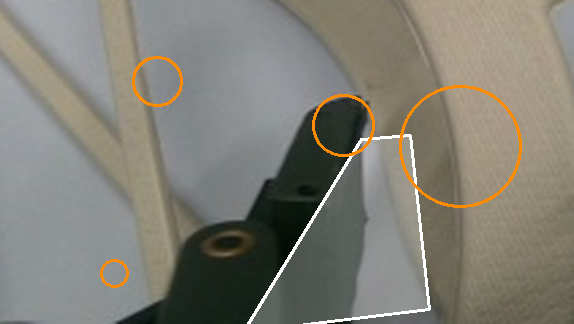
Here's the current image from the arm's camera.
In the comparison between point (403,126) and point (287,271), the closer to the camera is point (287,271).
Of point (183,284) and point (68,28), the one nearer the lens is point (183,284).
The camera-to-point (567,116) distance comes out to 7.0 cm.
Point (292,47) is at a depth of 13.3 cm.
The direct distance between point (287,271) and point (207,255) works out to 1.1 cm.
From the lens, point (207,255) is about 6.9 cm away.
